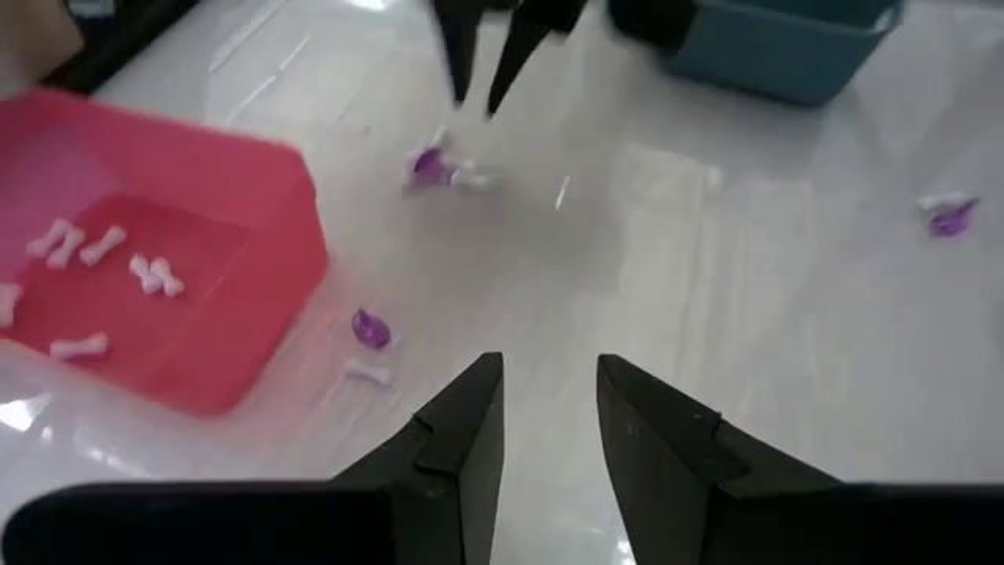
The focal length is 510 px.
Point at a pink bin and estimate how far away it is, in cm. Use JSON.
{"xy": [204, 190], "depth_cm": 28.4}
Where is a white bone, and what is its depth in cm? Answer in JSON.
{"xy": [91, 253], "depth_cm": 28.1}
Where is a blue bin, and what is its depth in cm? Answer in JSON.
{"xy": [775, 47], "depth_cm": 31.9}
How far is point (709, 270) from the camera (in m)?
0.28
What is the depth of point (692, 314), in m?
0.26
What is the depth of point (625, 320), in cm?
26.0
